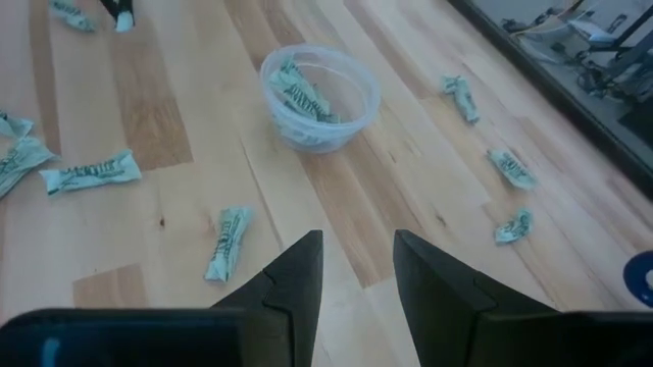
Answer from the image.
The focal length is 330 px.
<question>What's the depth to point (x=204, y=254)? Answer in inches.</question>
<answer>Roughly 9.3 inches.</answer>
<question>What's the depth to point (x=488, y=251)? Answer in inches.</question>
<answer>Roughly 11.8 inches.</answer>
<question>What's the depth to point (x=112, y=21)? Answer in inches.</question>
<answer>Roughly 13.6 inches.</answer>
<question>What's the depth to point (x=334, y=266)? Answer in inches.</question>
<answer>Roughly 10.0 inches.</answer>
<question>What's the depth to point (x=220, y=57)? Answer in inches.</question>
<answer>Roughly 14.0 inches.</answer>
